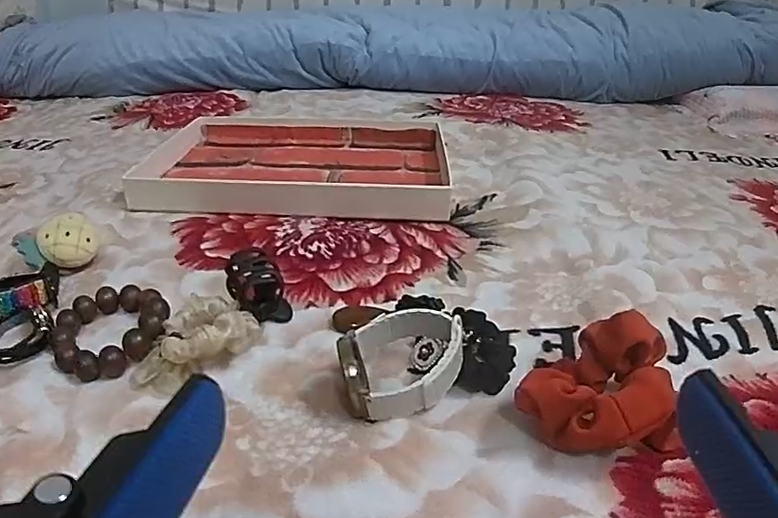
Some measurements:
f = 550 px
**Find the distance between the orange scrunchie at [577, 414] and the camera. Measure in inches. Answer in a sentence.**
The range from the camera to the orange scrunchie at [577, 414] is 9.6 inches.

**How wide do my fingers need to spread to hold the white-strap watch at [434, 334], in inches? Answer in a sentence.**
The span of the white-strap watch at [434, 334] from edge to edge is 2.5 inches.

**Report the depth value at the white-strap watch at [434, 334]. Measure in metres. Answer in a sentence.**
Measured from the camera, the white-strap watch at [434, 334] is 0.321 metres away.

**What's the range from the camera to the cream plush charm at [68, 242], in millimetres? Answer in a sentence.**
The range from the camera to the cream plush charm at [68, 242] is 362 millimetres.

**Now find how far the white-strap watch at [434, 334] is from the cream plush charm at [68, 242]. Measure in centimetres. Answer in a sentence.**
The distance separating the cream plush charm at [68, 242] and the white-strap watch at [434, 334] is roughly 30.2 centimetres.

